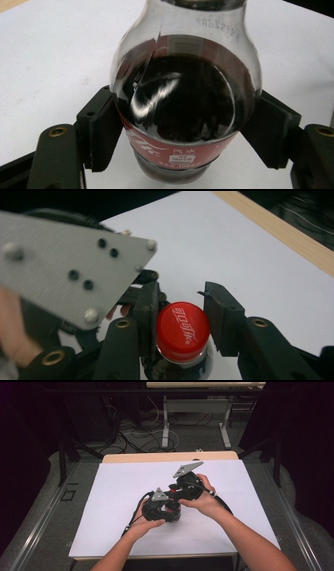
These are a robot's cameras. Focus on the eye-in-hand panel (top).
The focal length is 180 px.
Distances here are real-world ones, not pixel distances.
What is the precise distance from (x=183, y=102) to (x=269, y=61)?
10.50 inches

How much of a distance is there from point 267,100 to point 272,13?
0.342 m

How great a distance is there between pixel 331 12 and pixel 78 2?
0.505m

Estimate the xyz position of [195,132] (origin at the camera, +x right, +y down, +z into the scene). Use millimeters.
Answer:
(11, 15, 71)

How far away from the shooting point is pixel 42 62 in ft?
0.821

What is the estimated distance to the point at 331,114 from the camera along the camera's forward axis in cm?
23.5

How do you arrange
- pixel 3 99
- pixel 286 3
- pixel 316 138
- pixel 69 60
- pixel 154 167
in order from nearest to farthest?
pixel 316 138, pixel 154 167, pixel 3 99, pixel 69 60, pixel 286 3

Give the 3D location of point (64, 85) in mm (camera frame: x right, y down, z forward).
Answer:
(-131, -11, 232)

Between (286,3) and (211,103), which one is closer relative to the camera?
(211,103)

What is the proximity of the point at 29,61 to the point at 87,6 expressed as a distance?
5.65 inches

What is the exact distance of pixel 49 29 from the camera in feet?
0.941

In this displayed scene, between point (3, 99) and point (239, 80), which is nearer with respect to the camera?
point (239, 80)

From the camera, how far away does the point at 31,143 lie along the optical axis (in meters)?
0.191

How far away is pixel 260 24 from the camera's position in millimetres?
329

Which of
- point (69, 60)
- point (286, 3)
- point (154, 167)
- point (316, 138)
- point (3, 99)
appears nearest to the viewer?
point (316, 138)

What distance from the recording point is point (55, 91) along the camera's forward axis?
0.744ft

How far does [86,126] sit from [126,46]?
0.037 m

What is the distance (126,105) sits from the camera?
2.97 inches

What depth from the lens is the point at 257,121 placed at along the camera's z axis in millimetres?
92

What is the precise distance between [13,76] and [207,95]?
0.893 feet

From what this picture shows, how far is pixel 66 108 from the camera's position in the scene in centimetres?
21.6

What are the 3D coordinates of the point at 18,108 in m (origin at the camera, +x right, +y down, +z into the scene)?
(-0.173, 0.016, 0.212)

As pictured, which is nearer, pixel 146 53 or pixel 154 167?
pixel 146 53
